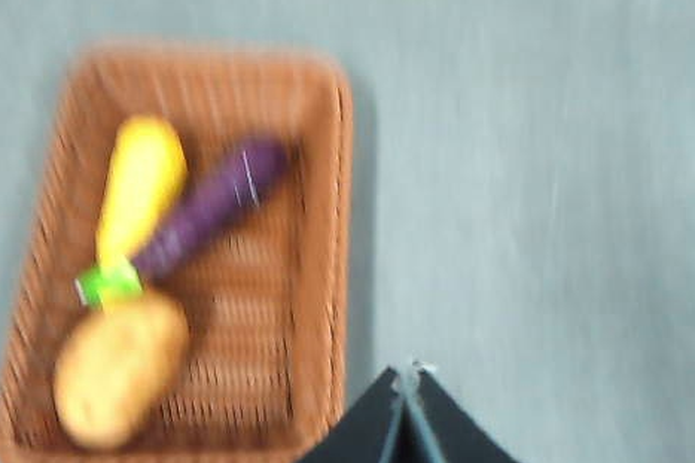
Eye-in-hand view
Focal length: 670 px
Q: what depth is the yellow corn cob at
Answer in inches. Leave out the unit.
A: 18
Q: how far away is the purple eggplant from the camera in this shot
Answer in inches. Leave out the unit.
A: 17
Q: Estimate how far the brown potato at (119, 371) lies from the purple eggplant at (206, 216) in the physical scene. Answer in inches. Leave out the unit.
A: 4
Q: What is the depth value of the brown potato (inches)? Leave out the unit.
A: 15
